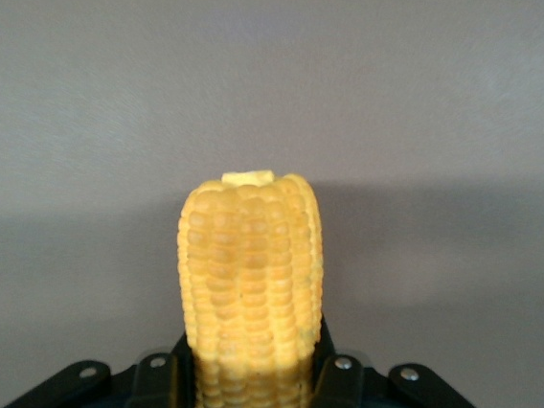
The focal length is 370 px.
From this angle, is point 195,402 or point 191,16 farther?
point 191,16

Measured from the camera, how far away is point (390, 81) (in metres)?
0.159

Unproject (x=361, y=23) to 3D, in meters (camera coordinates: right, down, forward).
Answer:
(0.039, -0.078, 0.157)

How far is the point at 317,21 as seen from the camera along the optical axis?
0.157m

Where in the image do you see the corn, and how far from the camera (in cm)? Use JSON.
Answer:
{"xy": [251, 293], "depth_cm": 11.1}

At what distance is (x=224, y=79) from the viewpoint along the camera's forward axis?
163mm

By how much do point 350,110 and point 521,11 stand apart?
8.4cm

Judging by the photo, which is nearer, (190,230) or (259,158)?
(190,230)

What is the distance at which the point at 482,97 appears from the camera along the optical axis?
15.7 centimetres

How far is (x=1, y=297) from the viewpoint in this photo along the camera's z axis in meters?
0.180

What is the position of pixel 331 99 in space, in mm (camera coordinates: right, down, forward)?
(26, -46, 161)

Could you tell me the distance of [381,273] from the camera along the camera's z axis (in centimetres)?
16.8

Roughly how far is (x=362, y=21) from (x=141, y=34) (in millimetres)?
97

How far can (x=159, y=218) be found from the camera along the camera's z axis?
0.171m

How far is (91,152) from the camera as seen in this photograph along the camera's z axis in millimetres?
170

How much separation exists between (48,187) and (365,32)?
15.8 cm

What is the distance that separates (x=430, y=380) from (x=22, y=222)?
18.1 cm
